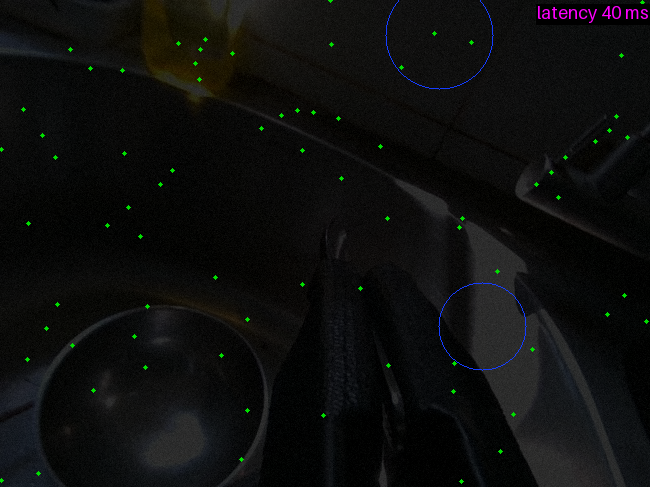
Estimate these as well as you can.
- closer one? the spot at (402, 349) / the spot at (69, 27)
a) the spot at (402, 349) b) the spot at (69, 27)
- a)
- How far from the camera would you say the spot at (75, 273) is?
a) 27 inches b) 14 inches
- b)
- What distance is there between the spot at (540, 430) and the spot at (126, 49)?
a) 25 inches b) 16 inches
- b)
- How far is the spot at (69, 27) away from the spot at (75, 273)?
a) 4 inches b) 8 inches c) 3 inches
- b)
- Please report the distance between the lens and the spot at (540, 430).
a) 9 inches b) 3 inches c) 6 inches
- a)
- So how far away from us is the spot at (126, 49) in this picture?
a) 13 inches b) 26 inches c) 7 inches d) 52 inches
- a)
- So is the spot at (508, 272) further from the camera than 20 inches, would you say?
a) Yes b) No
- b)
